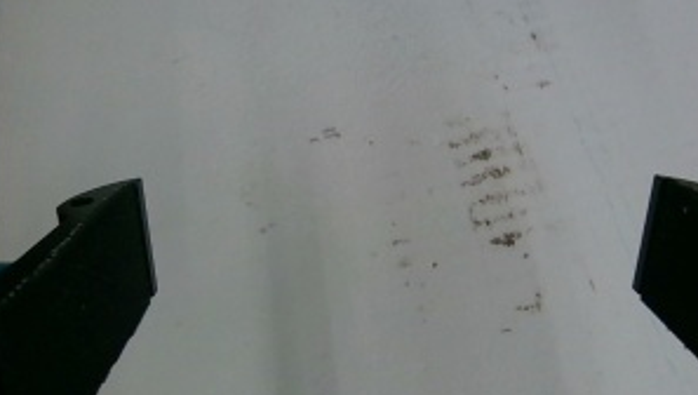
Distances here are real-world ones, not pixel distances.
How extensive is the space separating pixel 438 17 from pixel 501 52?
0.041 m

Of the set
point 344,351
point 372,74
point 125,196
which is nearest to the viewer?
point 125,196

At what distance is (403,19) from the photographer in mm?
286

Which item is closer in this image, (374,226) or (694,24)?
(374,226)

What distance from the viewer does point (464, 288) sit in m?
0.246

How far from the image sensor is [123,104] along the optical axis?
0.825 ft

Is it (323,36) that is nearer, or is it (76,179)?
(76,179)

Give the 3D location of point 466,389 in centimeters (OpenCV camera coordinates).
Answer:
(5.2, 8.4, 23.3)

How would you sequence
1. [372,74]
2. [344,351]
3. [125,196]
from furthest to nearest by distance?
1. [372,74]
2. [344,351]
3. [125,196]

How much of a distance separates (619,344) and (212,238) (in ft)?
0.648

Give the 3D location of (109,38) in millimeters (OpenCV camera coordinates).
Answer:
(-126, -84, 261)

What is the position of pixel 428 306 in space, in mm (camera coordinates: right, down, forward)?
(37, 50, 241)

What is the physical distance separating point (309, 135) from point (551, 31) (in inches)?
6.23

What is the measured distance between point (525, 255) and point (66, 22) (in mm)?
264

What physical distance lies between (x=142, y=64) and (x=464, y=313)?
0.203 metres

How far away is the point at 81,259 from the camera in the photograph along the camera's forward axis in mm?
76

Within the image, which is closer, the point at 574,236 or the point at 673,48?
the point at 574,236

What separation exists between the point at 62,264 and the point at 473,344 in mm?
202

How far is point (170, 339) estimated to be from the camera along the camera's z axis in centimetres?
22.3

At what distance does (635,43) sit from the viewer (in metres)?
0.301

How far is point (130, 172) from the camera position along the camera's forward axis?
24.2cm

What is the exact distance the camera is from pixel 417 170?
260mm

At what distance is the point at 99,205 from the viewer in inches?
3.21
